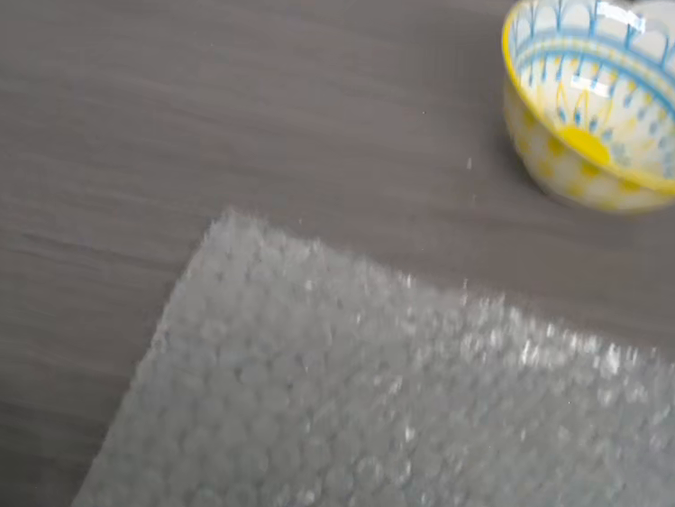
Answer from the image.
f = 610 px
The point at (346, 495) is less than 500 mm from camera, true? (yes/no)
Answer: yes
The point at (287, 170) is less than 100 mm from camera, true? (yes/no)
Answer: no
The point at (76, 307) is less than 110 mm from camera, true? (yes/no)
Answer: no
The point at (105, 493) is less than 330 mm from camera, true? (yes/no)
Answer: yes
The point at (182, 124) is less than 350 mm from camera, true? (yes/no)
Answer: yes
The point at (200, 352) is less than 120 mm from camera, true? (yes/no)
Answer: no
